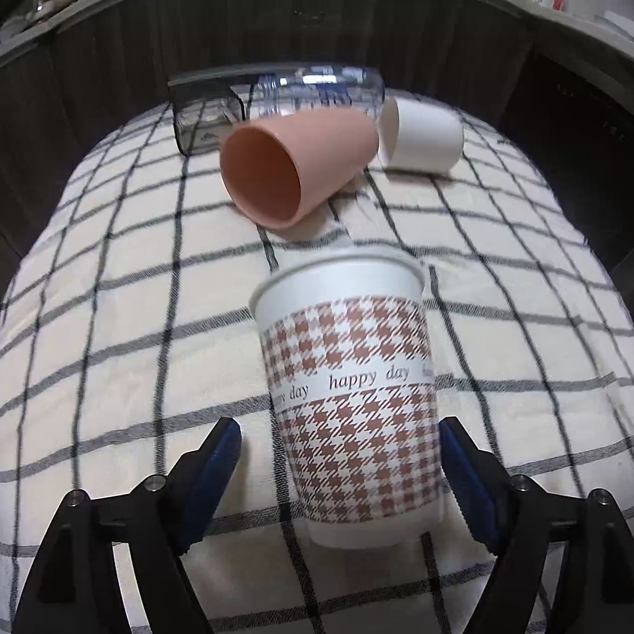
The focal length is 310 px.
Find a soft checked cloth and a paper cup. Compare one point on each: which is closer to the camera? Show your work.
Soft checked cloth: at (122, 345), depth ≈ 14.3 cm
Paper cup: at (342, 329), depth ≈ 9.4 cm
Depths: 9.4 < 14.3
Closer to the camera: paper cup
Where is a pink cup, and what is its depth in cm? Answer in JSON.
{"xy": [281, 164], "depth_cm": 18.0}
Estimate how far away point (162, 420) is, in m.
0.13
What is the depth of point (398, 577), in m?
0.11
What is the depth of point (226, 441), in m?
0.10
